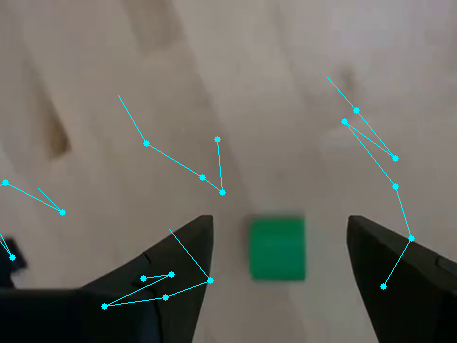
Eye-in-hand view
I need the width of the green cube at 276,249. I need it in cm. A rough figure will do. 3
